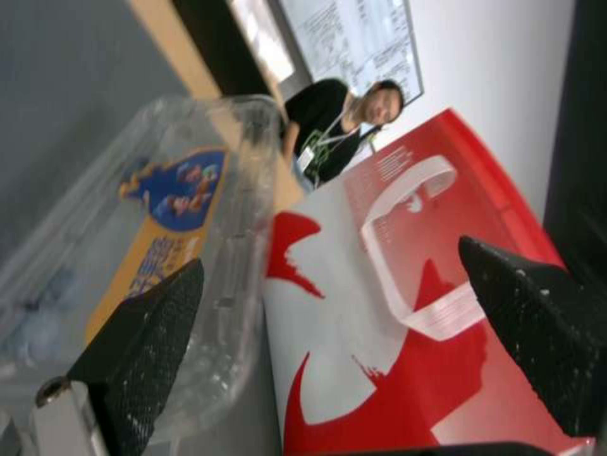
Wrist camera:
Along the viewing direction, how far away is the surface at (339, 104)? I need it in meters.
1.895 m
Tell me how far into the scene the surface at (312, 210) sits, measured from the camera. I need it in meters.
0.401 m
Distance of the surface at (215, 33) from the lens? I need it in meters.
0.478 m
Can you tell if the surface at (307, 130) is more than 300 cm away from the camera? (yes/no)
no
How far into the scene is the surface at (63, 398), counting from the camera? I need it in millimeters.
60 mm
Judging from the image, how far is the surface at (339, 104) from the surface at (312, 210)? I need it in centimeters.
161.1 cm
